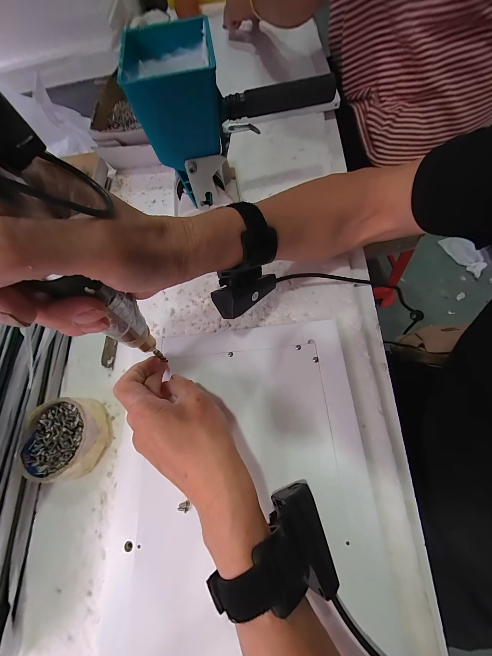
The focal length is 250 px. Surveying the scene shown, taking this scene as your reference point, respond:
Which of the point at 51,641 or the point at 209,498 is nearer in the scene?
the point at 209,498

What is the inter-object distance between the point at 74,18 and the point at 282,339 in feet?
3.10

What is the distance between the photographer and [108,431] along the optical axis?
0.29 meters

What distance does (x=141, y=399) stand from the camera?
0.21 metres

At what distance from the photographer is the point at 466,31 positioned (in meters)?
0.39

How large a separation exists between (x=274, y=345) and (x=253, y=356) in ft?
0.10

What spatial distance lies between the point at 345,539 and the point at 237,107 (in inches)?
18.28

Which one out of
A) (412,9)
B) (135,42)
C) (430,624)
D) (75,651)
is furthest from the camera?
(412,9)

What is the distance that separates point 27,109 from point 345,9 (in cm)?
62.1

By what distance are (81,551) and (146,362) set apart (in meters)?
0.21

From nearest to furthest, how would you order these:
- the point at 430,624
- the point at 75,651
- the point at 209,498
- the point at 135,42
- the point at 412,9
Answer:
the point at 209,498 < the point at 430,624 < the point at 75,651 < the point at 135,42 < the point at 412,9

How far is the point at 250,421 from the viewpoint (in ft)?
0.87

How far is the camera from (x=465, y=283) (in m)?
1.11

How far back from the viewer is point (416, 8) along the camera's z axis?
39.8 centimetres

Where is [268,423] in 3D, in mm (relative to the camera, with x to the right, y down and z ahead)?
(23, 102, 263)

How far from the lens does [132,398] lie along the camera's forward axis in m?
0.22

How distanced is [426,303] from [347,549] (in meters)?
1.29

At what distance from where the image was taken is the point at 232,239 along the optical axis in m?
0.19

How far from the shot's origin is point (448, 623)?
33.5 centimetres

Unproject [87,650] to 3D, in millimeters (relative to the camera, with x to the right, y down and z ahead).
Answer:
(-146, 296, 226)

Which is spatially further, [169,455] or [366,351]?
[366,351]

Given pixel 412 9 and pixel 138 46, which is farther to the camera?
pixel 412 9

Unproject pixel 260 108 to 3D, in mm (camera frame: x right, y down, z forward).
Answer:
(17, -263, 296)
